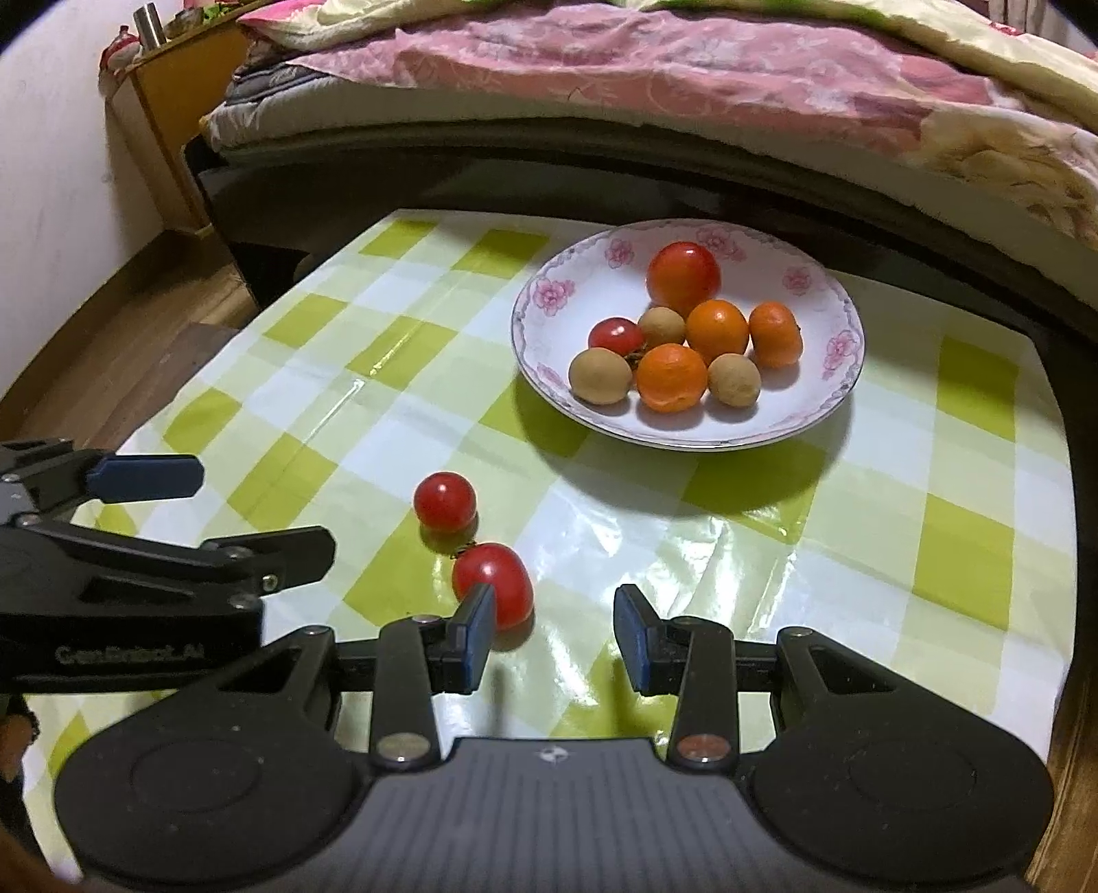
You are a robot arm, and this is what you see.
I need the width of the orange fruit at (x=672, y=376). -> 3.3 cm
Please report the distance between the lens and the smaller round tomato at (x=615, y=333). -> 24.6 cm
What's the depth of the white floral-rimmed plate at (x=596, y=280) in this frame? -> 29.4 cm
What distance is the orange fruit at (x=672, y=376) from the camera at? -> 22.0 cm
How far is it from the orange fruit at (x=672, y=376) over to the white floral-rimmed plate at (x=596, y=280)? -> 10.9 cm
